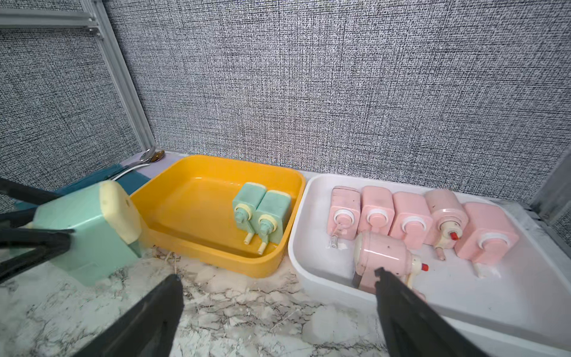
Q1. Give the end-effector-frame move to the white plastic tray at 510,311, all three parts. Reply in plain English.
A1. To get to the white plastic tray at 510,311: 33.7 centimetres to the right, 21.0 centimetres down and 11.7 centimetres forward.

